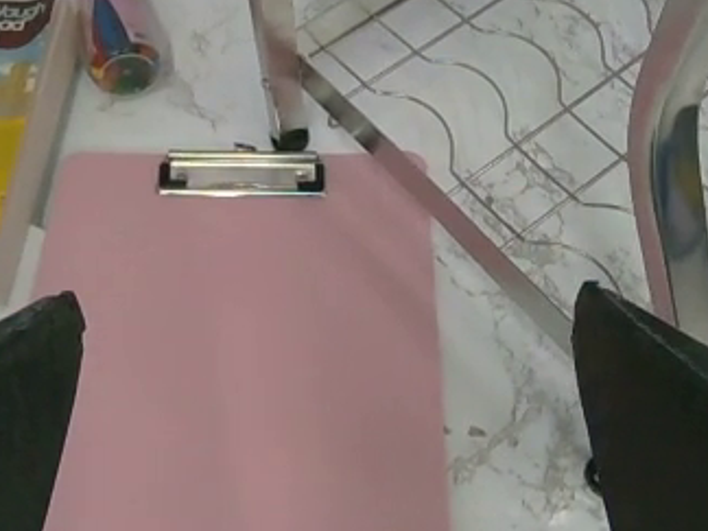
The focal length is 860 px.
Input: What is the depth value of pixel x=123, y=361 (millimetres)?
Output: Roughly 456mm.
Input: Range to pixel x=92, y=287 (millimetres)?
Output: Roughly 473mm.
Input: Would pixel x=547, y=425 be more than 620mm from the camera in this shot? True or false?
Output: False.
Input: ok so pixel x=593, y=60 and pixel x=252, y=470, which one is further away from the camera in this shot
Output: Pixel x=593, y=60.
